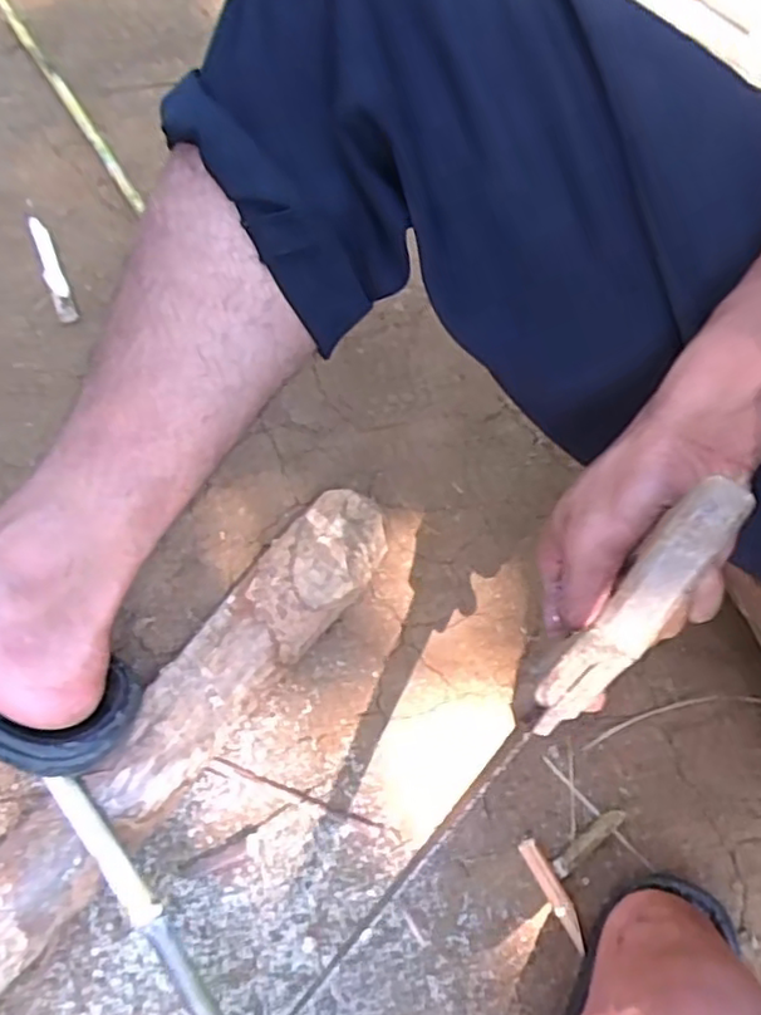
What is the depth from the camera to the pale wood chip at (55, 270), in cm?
69.8
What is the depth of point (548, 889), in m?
0.495
